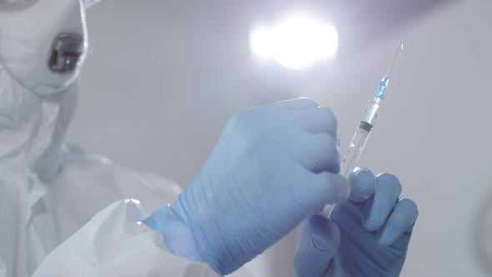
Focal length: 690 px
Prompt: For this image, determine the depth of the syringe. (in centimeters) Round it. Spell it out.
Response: Forty-five centimetres

